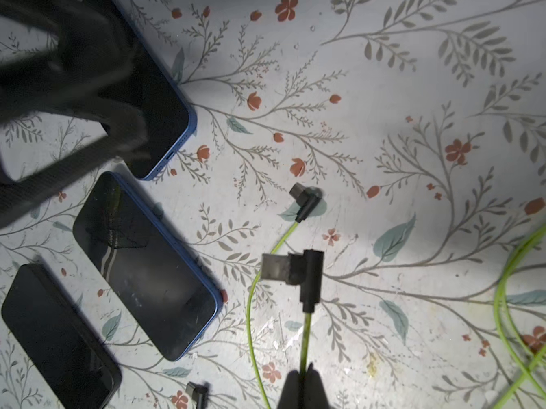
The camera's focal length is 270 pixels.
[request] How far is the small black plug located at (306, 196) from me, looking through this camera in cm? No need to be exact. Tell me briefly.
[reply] It's 18 cm away.
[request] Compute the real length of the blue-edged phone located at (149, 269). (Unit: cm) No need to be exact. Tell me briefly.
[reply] It measures roughly 15 cm.
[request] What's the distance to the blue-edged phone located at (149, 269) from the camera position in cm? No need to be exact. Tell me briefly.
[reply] Its depth is about 21 cm.
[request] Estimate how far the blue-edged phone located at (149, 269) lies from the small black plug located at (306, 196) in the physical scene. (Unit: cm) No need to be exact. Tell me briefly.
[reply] 14 cm
